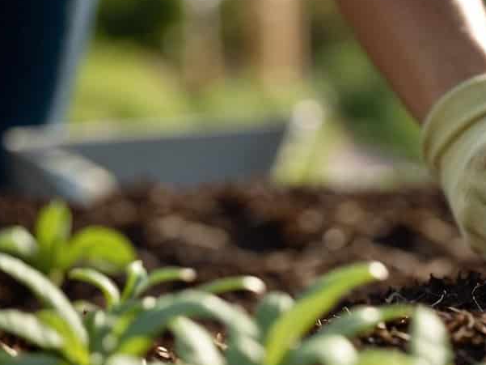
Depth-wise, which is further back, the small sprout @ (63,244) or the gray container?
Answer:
the gray container
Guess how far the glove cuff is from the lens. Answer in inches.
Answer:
37.3 in
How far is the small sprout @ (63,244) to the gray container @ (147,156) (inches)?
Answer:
28.6 in
